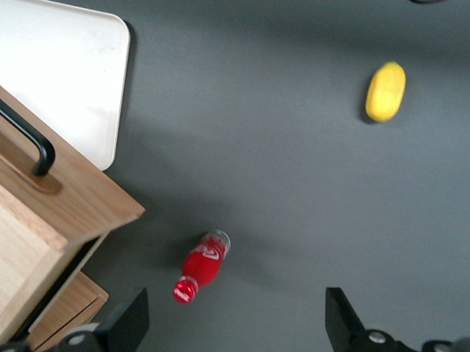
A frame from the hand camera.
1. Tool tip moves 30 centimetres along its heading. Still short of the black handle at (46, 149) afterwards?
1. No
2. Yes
1
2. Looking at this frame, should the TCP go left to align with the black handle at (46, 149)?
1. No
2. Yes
2
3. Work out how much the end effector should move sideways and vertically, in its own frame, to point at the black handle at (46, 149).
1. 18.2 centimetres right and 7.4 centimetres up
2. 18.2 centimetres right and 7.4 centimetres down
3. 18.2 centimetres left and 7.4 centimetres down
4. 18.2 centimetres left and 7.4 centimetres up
4
